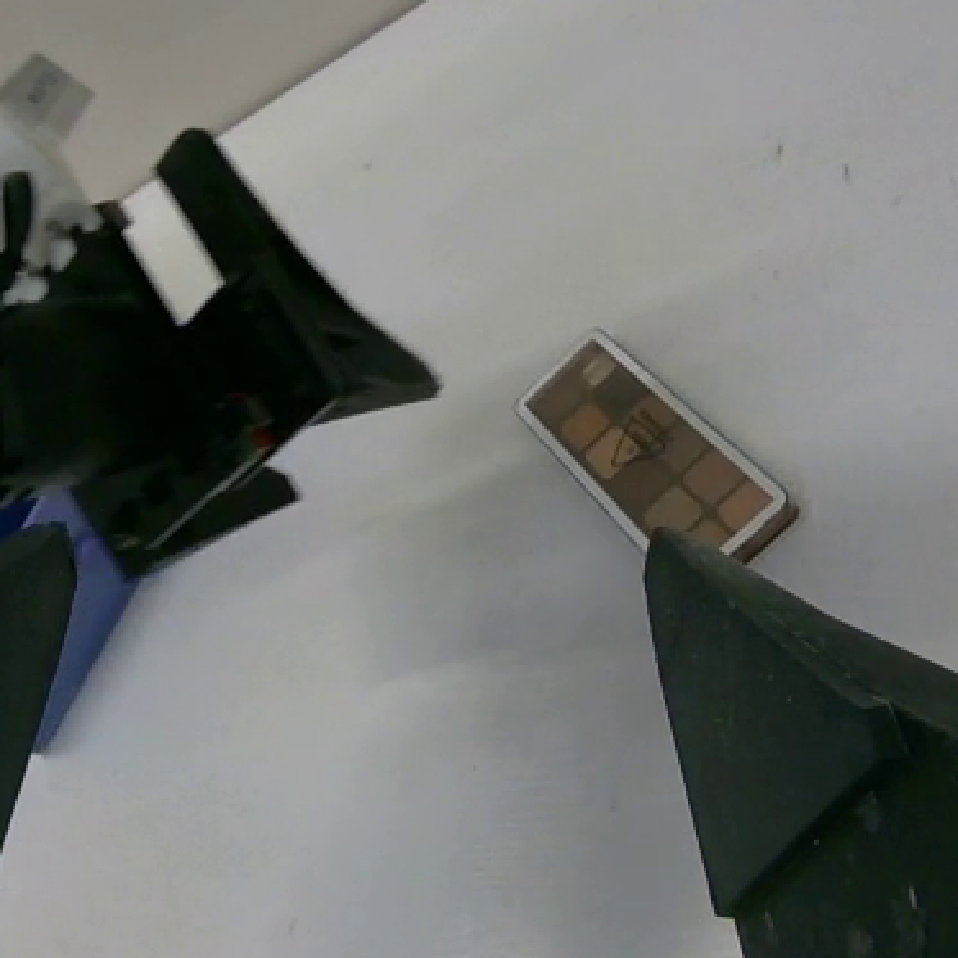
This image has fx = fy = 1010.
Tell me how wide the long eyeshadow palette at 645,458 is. ~5.1 cm
